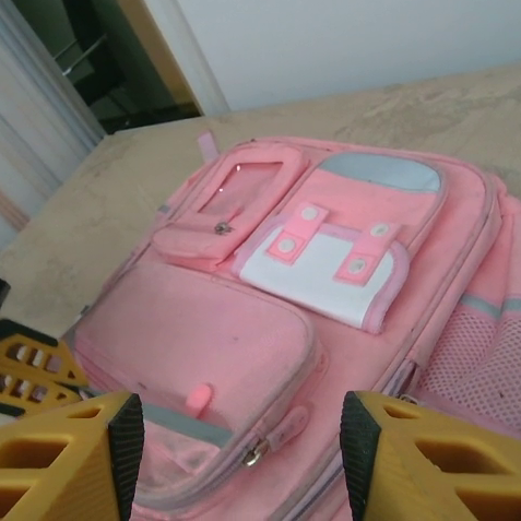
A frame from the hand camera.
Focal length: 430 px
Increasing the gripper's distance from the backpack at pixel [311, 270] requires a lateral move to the left.
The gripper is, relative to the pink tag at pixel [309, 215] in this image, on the left.
